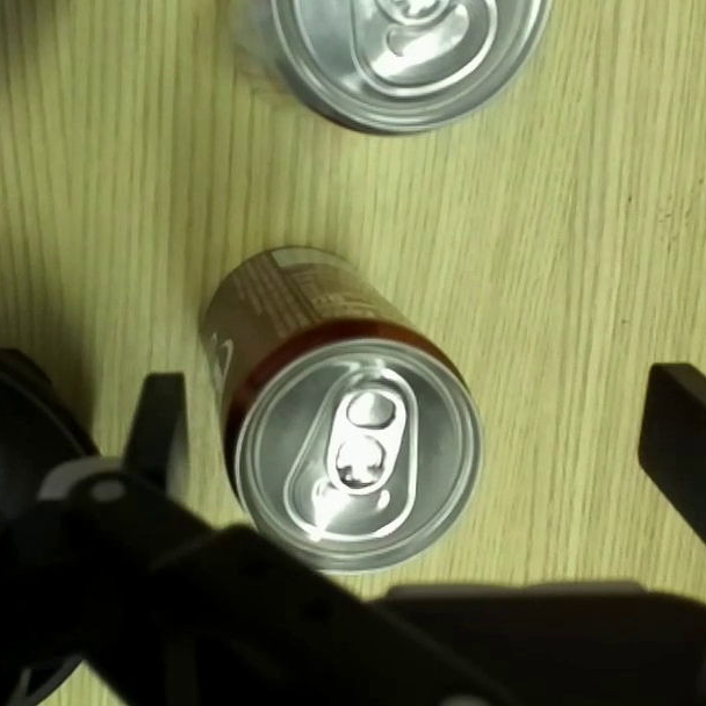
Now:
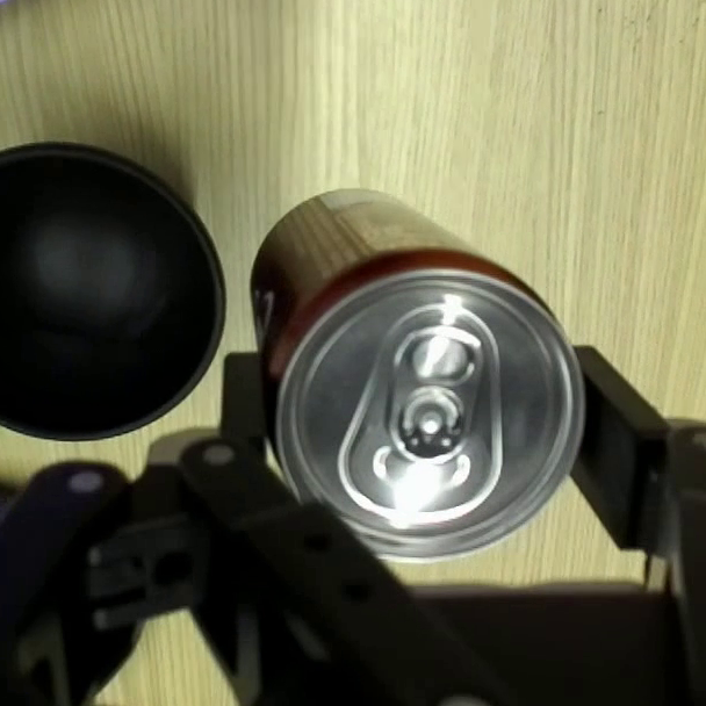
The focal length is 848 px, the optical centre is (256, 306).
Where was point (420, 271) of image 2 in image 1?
moved
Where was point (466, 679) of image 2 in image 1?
on the gripper
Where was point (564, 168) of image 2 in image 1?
[578, 387]
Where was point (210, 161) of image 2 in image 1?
[122, 347]
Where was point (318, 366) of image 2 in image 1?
moved
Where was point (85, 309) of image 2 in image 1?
out of view
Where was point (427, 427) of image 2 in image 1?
moved
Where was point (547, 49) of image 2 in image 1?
[564, 239]
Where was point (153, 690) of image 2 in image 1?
out of view
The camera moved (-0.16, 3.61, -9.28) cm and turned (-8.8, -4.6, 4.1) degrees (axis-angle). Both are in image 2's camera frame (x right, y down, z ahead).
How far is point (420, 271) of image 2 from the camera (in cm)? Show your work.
Same point in image 1: it moved, so can't triangulate
Estimated depth ~ 14.3 cm
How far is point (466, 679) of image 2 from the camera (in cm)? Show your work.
Same point in image 1: it moves with the camera, so can't triangulate
Estimated depth ~ 7.2 cm
